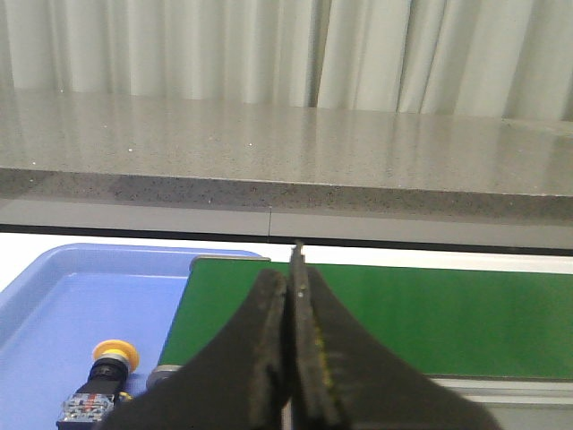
Looking down the gripper's axis, the fingertips are behind the button seen at (104, 370) by 7 inches.
To line the gripper up with the blue tray seen at (63, 313), it needs to move 9 inches to the left.
The TCP must translate sideways to align with the green belt seen at (430, 313), by 5 inches to the right.
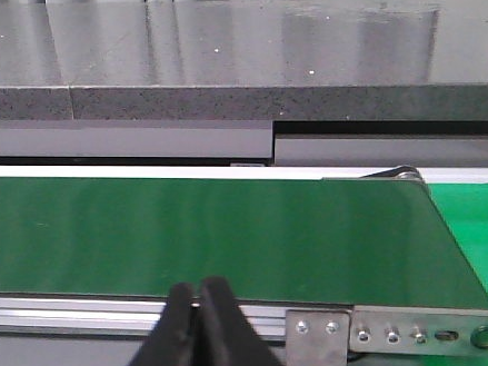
Looking down the gripper's axis, the fingertips are behind the metal end bracket seen at (419, 334) by 5 inches.
To line the gripper up with the metal end bracket seen at (419, 334), it needs to move 4 inches to the right.
